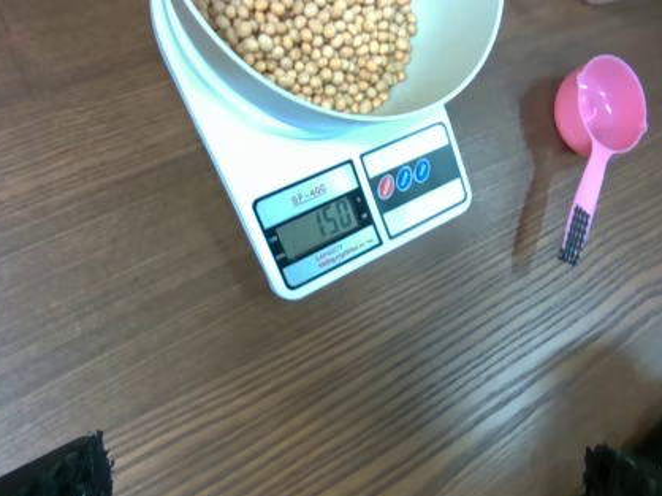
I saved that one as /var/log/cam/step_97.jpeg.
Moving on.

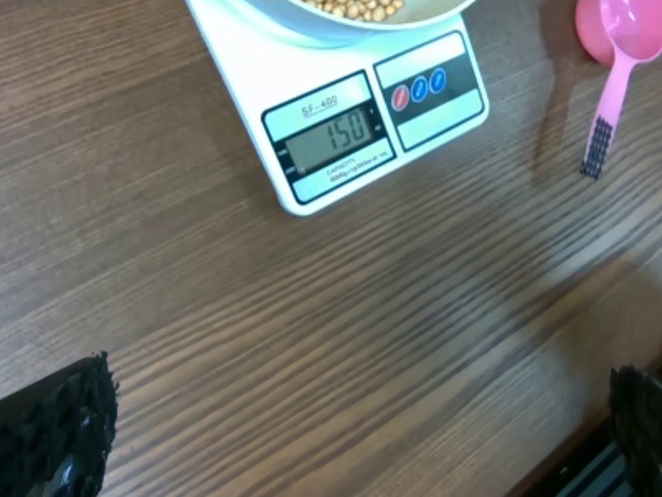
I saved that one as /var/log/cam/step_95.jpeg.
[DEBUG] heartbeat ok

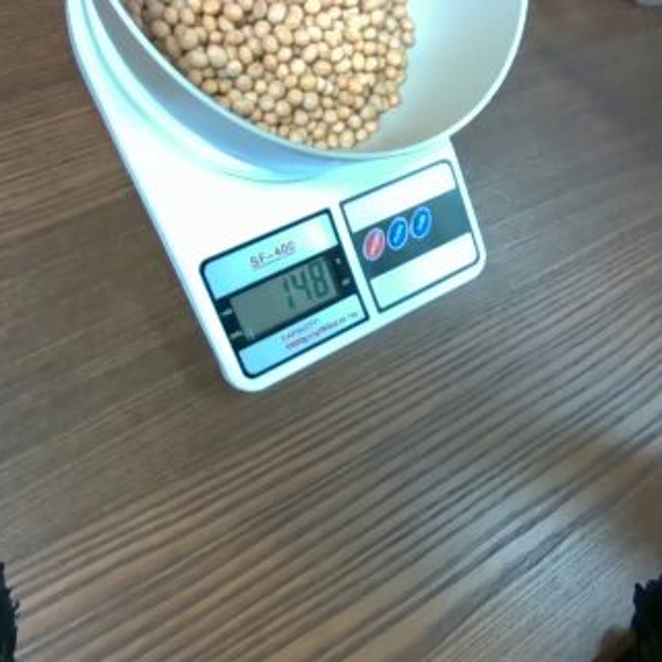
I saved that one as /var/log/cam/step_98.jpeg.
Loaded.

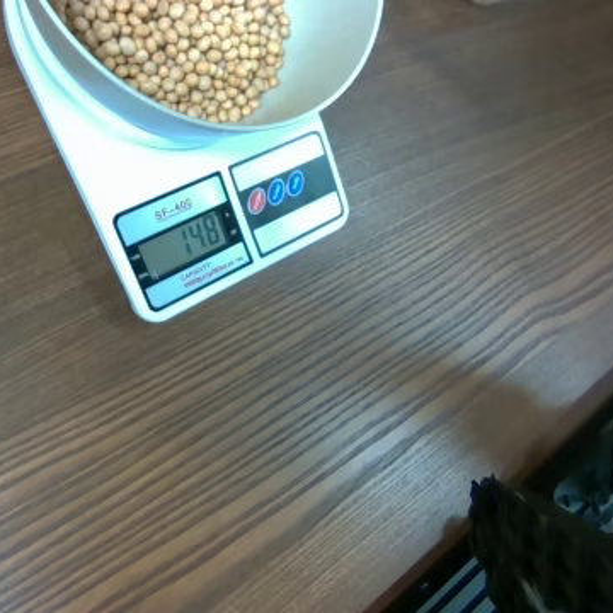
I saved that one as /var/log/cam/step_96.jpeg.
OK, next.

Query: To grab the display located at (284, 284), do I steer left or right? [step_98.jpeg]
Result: left
